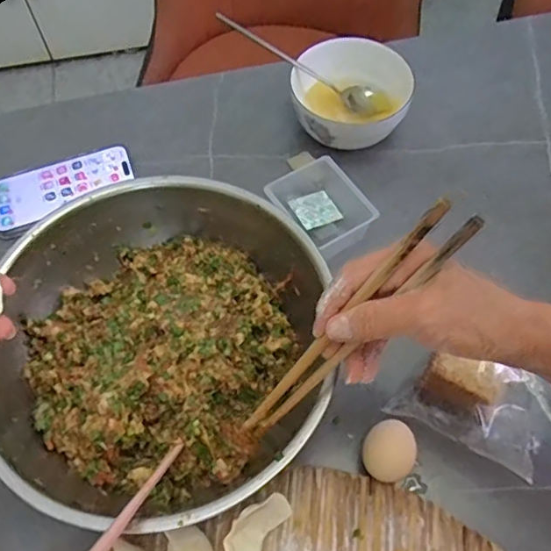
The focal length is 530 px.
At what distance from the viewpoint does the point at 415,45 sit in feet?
2.131

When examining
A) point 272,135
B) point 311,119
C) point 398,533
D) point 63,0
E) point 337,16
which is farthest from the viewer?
point 63,0

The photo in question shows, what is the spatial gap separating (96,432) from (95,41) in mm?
1618

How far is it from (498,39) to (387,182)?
28.8cm

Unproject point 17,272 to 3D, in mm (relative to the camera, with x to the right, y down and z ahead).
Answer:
(-210, -2, 433)

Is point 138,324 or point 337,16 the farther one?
point 337,16

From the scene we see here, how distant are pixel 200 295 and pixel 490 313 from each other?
23.2 centimetres

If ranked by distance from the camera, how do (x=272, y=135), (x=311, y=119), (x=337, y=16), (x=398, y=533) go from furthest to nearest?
(x=337, y=16) > (x=272, y=135) > (x=311, y=119) > (x=398, y=533)

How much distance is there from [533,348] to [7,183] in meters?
0.518

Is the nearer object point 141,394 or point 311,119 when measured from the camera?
point 141,394

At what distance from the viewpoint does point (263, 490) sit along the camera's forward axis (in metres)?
0.408

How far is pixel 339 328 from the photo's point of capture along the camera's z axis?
31.6cm

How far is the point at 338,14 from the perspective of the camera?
3.335 feet

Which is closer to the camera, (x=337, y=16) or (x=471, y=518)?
(x=471, y=518)

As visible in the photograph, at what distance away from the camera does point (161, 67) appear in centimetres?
103.3

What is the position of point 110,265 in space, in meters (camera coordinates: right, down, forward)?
(-0.153, -0.009, 0.497)

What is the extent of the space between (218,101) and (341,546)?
1.581ft

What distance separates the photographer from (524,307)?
0.301m

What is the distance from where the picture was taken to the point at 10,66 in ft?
5.543

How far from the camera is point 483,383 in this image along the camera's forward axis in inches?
16.64

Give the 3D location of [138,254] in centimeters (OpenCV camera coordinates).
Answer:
(-12.6, -1.9, 48.8)

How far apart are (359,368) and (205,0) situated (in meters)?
0.910

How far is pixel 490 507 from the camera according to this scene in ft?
1.397
